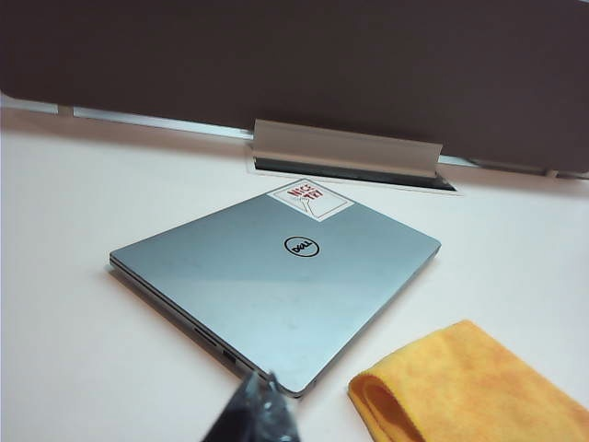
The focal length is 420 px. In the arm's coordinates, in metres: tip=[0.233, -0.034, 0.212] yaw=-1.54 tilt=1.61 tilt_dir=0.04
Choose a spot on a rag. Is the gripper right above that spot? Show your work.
Rag: at (474, 387)
Going straight down, the gripper lands: below the picture
Offset right in the picture ≈ 0.183 m
Offset up in the picture ≈ 0.184 m
Picture right, in the arm's axes = (cos(yaw), sin(yaw)) = (cos(-1.54), sin(-1.54)) = (0.031, -1.000)
Picture up, in the arm's axes = (-sin(yaw), cos(yaw)) = (1.000, 0.031)
Move = offset right * picture right + offset up * picture up = 0.183 * (0.031, -1.000) + 0.184 * (1.000, 0.031) = (0.190, -0.177) m
New position = tip + move = (0.233, -0.034) + (0.190, -0.177) = (0.423, -0.211) m
Distance to move = sqrt(0.190^2 + (-0.177)^2) = 0.260 m
Lined up (within 0.02 m)? 0.260 >= 0.02, so no
